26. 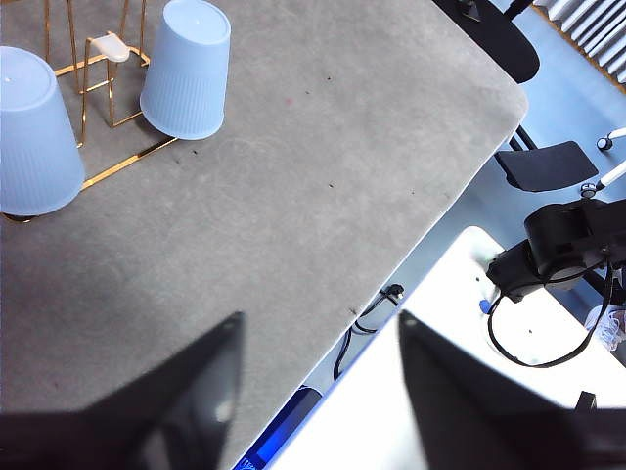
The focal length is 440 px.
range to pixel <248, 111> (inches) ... 22.0
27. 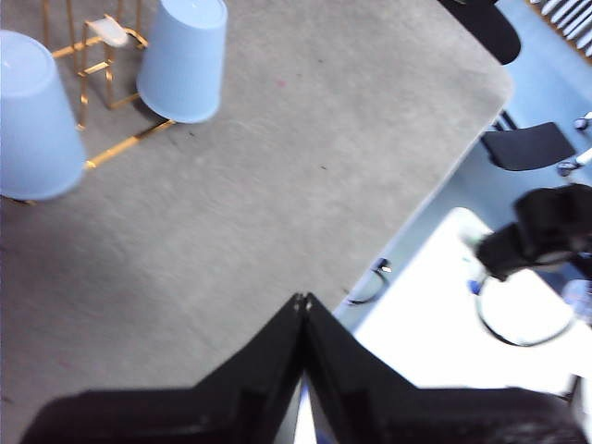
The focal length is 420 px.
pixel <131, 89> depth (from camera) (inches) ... 18.9
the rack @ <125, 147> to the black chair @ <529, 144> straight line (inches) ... 52.5
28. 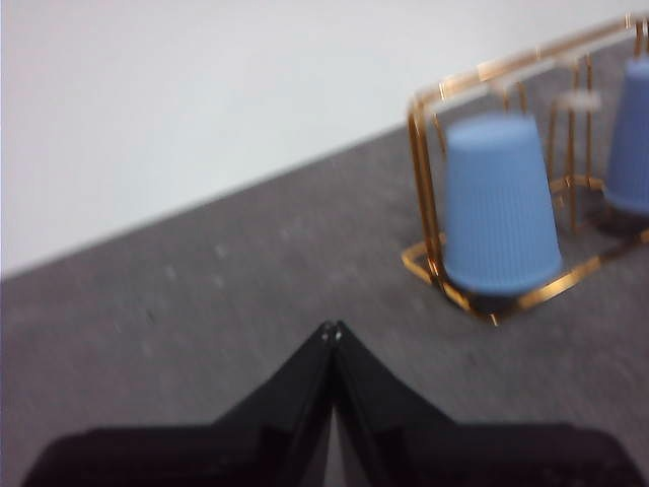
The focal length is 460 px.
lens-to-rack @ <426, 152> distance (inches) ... 13.9
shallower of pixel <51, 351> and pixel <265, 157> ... pixel <51, 351>
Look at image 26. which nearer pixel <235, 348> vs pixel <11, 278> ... pixel <235, 348>
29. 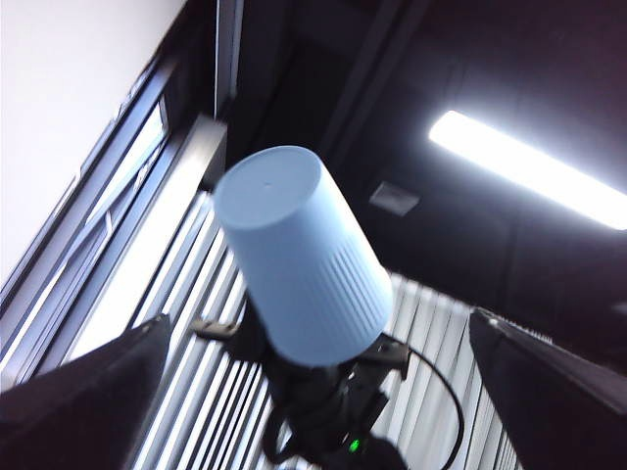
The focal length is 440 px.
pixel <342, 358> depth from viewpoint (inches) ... 9.9
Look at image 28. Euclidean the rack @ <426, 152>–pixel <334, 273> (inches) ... 6.8
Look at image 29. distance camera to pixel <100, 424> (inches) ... 3.8
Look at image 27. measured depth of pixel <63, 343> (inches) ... 13.8
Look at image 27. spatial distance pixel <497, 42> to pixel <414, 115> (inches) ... 48.1
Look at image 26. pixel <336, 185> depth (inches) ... 22.1
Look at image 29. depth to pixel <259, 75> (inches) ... 117.0
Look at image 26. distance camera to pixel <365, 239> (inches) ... 21.2
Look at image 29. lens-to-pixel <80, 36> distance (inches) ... 46.9
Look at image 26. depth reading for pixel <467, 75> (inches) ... 31.6
